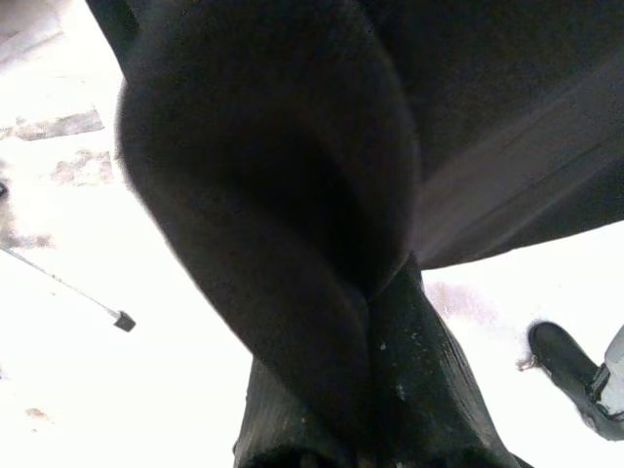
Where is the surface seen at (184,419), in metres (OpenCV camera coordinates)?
(-0.221, 0.324, 0.686)

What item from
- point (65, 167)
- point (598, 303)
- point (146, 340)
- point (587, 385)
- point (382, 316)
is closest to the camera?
point (382, 316)

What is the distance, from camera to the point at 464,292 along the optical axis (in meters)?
0.664

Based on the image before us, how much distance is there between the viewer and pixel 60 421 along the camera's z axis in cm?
72.7

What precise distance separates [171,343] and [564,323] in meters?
0.683

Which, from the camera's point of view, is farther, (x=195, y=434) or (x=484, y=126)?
(x=195, y=434)

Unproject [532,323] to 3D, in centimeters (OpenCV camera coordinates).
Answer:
(36.1, 14.4, 63.7)

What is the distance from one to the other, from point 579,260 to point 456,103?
722 mm

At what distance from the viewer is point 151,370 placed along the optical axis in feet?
2.382

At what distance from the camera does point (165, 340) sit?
0.740 m

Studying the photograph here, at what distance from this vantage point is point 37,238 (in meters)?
0.864

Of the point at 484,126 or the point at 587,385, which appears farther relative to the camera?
the point at 587,385

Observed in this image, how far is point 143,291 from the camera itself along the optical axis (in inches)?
30.76

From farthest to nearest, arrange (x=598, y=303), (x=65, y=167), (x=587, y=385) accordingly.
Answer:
(x=65, y=167) → (x=598, y=303) → (x=587, y=385)

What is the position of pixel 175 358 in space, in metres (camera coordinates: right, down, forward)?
(-0.249, 0.228, 0.725)

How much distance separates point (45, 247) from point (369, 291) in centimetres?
98.0

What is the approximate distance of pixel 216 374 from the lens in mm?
700

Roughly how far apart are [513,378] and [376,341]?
67.2cm

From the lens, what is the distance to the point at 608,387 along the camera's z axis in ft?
1.656

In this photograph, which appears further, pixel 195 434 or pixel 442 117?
pixel 195 434

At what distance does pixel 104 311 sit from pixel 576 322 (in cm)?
85.7

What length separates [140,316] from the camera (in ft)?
2.508

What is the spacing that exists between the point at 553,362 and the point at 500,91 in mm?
654
